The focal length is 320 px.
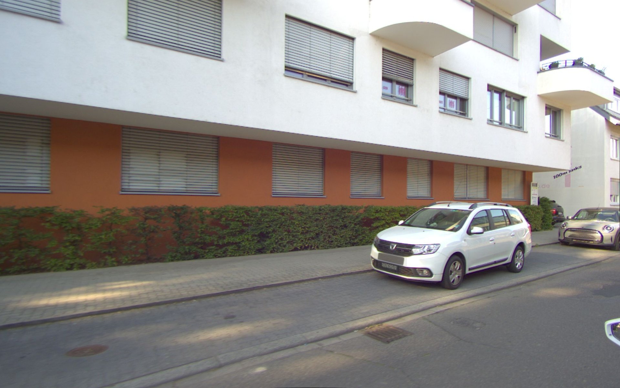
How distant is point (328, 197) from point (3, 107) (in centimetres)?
814

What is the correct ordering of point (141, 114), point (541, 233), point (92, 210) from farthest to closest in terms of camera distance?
1. point (541, 233)
2. point (92, 210)
3. point (141, 114)

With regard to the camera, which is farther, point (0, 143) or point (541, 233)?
point (541, 233)

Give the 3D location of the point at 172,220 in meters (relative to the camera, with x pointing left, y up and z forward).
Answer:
(3.57, -0.59, 8.10)

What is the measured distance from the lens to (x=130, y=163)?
7792 millimetres

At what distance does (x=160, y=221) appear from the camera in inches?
317

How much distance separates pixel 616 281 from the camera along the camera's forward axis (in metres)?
6.40

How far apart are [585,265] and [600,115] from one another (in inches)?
660

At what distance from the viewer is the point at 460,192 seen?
14653 millimetres

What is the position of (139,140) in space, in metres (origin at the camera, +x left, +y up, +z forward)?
(4.28, 1.32, 7.89)

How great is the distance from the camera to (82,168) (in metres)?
7.17

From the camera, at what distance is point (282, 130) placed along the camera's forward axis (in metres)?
8.13

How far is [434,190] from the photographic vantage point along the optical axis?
44.3 ft

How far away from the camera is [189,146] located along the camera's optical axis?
849 cm

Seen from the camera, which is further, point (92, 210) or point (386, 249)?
point (92, 210)

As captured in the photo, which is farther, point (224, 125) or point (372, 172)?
point (372, 172)

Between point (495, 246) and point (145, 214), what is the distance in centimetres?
803

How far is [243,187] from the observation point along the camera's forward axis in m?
9.17

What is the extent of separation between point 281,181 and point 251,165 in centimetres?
112

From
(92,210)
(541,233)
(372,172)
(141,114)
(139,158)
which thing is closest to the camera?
(141,114)

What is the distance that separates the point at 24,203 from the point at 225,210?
162 inches

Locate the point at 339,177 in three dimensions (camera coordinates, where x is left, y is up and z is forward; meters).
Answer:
(-0.92, 0.61, 10.92)

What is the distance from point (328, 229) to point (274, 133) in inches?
130
